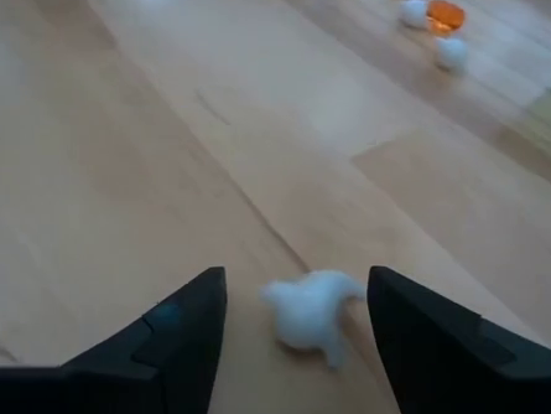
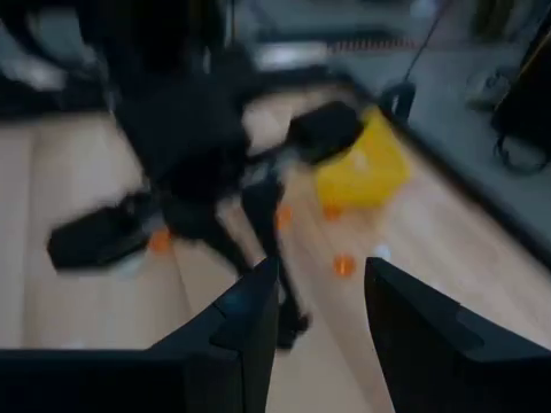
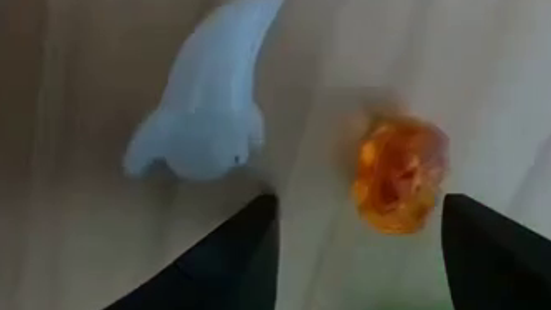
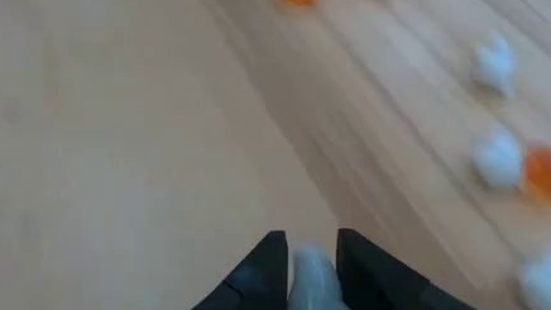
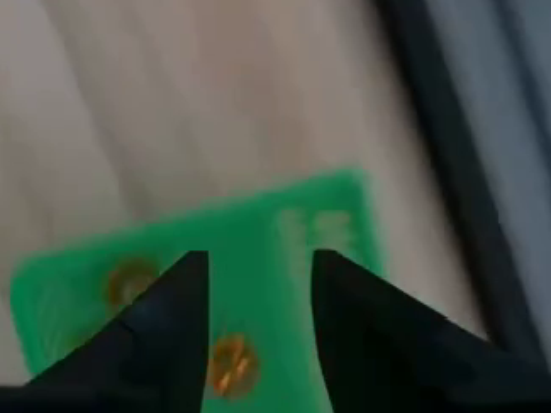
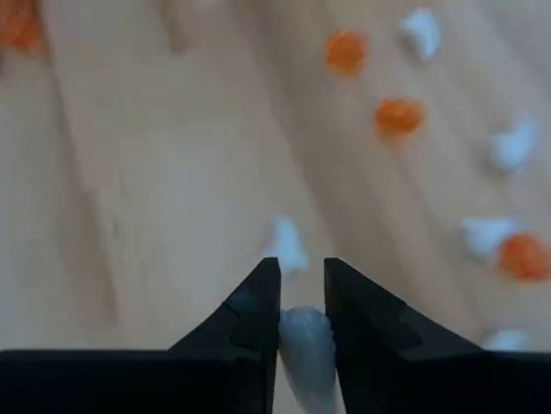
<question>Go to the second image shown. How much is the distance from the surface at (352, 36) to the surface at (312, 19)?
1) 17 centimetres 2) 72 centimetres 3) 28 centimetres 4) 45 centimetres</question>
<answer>4)</answer>
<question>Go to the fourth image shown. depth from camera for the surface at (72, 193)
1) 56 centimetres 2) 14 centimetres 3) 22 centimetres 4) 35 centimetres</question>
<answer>2)</answer>
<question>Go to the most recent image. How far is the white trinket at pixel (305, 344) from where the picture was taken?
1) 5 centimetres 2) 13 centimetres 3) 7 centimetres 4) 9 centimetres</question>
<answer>4)</answer>
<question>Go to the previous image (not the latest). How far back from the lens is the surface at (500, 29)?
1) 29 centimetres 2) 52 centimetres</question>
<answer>1)</answer>
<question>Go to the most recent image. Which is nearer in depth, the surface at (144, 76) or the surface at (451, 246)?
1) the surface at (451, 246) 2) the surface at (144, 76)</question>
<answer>1)</answer>
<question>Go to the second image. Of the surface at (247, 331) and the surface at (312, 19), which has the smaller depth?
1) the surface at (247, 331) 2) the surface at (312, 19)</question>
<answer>1)</answer>
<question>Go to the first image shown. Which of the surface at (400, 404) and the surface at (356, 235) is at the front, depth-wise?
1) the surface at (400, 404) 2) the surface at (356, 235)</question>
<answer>1)</answer>
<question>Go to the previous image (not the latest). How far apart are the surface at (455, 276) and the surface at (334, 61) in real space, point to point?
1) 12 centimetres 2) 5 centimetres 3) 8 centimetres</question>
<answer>1)</answer>
